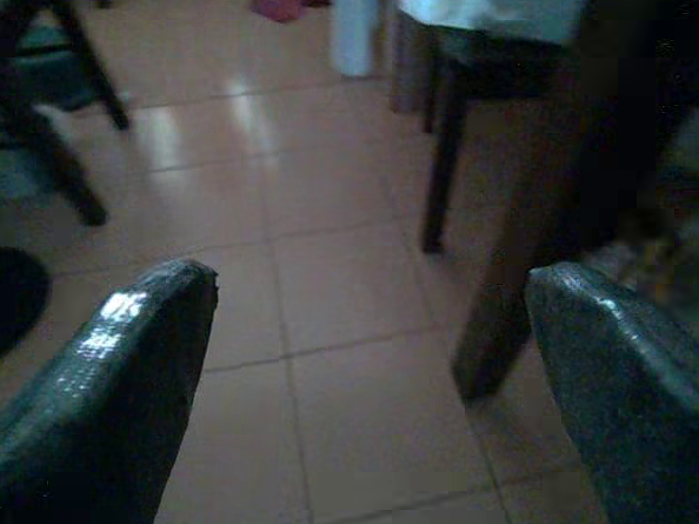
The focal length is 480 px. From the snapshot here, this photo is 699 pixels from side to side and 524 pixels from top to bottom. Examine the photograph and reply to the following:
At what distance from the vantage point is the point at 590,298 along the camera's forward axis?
7.8cm

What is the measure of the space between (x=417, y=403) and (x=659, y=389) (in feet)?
2.529

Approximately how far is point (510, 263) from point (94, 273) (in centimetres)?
83.4

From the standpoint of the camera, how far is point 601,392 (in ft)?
0.242

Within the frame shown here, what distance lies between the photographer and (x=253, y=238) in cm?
101.2

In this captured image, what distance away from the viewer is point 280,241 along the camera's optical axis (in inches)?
39.49

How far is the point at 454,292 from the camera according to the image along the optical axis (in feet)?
3.000

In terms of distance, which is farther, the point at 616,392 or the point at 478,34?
the point at 478,34

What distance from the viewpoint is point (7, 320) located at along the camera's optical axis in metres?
0.895

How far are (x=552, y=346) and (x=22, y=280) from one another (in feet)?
3.595

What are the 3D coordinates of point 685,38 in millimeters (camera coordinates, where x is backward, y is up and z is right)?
(-257, 123, 184)

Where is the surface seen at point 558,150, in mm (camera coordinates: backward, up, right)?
(-380, 90, 169)

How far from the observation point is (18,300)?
3.016 ft

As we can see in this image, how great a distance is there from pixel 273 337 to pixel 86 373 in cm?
83.2

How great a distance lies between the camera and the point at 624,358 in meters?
0.068

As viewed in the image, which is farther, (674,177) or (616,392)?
(674,177)

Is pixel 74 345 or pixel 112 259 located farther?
pixel 112 259
